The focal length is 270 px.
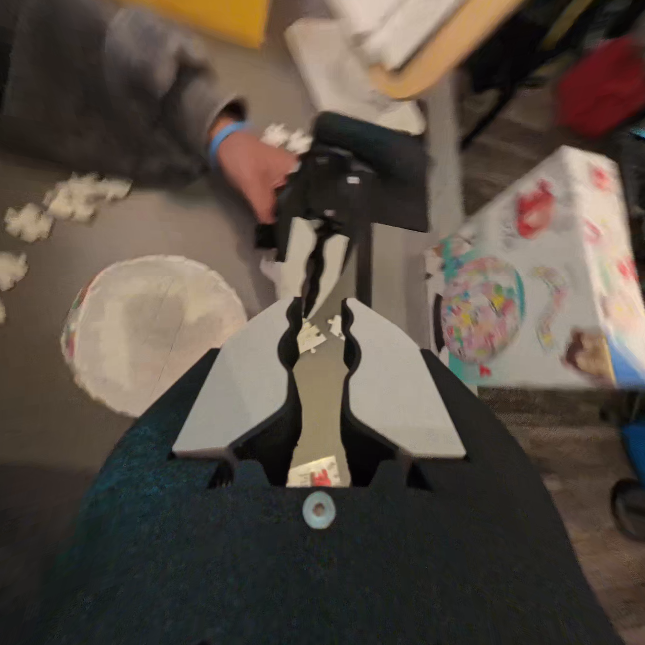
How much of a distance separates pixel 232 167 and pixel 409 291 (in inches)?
10.39

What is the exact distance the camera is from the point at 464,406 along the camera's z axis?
0.074m

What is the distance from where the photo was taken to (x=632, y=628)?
3.511 ft

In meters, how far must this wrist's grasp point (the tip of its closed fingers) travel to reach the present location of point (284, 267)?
0.113

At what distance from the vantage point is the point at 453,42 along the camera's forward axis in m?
0.245

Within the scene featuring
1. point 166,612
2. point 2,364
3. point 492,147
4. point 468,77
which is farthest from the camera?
point 492,147

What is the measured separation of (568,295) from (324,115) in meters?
0.244

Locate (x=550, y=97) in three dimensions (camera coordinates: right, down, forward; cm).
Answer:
(148.3, -146.1, 175.8)

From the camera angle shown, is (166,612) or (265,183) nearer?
(166,612)

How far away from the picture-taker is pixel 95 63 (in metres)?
0.247

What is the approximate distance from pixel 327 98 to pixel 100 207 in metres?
0.348

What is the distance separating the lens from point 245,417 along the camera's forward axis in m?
0.070

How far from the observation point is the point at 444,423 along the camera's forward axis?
6.9 cm

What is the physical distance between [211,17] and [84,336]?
0.468m

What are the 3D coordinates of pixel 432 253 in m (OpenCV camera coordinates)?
(0.158, -0.099, 0.388)

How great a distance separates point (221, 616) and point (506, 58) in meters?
1.389

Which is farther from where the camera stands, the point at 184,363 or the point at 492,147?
the point at 492,147

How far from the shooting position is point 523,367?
0.789 feet

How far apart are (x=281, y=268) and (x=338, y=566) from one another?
224mm

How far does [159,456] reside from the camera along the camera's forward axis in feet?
0.199

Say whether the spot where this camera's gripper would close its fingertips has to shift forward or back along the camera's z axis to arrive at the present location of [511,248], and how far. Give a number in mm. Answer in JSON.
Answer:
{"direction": "forward", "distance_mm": 121}

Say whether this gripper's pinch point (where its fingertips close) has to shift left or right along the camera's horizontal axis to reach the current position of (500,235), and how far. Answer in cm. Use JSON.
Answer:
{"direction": "right", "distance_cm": 18.4}

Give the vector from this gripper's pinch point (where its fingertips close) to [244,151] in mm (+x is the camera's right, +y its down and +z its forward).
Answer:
(-75, -155, 118)

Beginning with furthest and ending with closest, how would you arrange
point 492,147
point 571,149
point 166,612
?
point 492,147, point 571,149, point 166,612

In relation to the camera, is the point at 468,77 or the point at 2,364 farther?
the point at 468,77

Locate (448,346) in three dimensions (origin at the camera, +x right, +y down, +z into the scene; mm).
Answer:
(158, 30, 337)

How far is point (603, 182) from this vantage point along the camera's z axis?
0.222 meters
